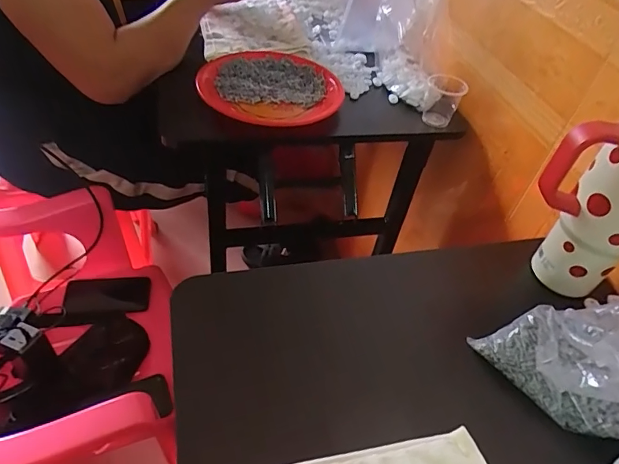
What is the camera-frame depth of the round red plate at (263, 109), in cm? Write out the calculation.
Edges: (196, 88), (343, 88)
Actual span across the line of sight ≈ 24.6 cm
Span in the image = 343 - 196 = 147 px
Focal length ≈ 450 px
Distance = focal length × actual span / span in the image = 450 × 24.6 / 147 = 75.3 cm
